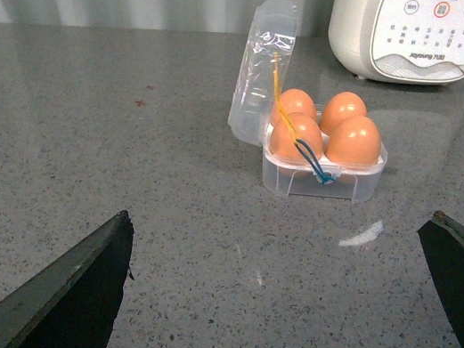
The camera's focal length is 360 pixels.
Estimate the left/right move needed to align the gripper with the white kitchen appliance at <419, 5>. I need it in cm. right 19.8 cm
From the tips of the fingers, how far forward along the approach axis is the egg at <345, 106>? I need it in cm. 20.4 cm
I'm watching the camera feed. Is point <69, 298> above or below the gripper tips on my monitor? below
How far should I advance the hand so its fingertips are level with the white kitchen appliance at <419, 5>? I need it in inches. 14.5 in
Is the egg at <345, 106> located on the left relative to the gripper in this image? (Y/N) N
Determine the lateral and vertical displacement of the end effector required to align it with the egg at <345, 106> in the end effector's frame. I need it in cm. right 7.8 cm and down 5.1 cm
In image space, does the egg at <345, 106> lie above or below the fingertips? above
